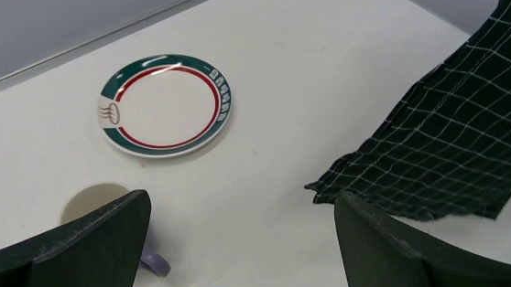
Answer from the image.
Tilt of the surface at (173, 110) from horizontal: 1°
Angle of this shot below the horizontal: 56°
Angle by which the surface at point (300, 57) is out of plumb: 90°
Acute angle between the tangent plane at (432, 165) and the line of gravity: 8°
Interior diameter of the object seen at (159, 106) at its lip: 18 centimeters
